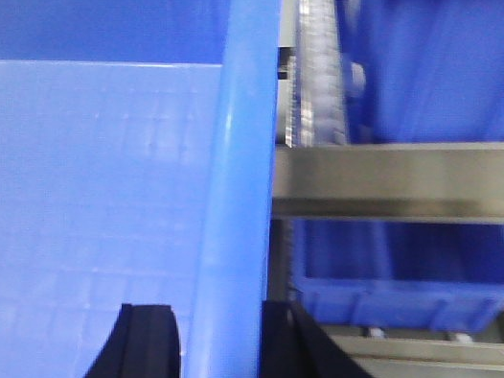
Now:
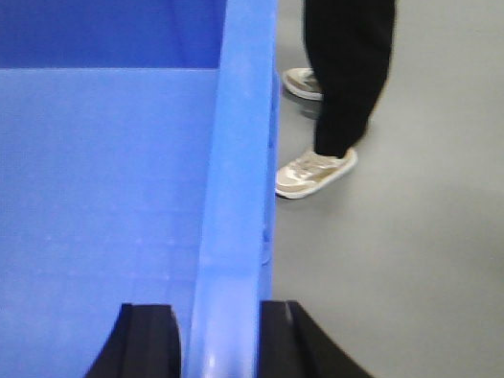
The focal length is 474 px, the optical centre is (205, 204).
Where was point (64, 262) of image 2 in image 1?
[63, 259]
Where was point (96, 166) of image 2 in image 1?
[95, 162]
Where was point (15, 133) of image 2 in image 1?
[14, 129]
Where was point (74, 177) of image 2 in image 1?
[73, 173]
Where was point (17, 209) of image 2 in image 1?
[17, 206]
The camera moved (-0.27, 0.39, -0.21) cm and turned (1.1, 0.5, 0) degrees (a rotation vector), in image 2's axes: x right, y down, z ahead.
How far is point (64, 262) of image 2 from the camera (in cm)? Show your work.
In image 1: (63, 259)
Lens distortion: small
Corrected for the turn = (63, 259) rotated by (-1.1, -0.5, 0) degrees = (58, 268)
Parallax in x = 58 - 64 = -6 px, too small to triangulate
Depth ~ 27.6 cm
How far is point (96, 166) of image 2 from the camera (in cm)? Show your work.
In image 1: (95, 162)
Lens distortion: small
Corrected for the turn = (95, 162) rotated by (-1.1, -0.5, 0) degrees = (91, 171)
Parallax in x = 91 - 96 = -5 px, too small to triangulate
Depth ~ 30.4 cm
